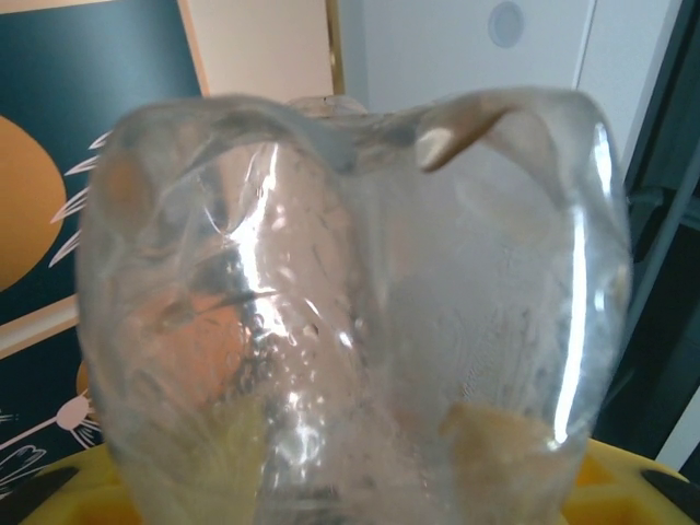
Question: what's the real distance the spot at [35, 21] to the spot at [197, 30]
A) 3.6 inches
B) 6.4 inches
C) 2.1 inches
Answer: B

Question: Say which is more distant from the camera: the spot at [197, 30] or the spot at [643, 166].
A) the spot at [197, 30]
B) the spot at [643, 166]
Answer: B

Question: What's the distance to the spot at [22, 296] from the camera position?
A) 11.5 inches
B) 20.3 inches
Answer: B

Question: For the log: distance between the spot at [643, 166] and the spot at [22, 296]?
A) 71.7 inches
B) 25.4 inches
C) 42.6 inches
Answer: A

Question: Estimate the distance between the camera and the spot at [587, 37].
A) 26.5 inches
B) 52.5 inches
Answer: B

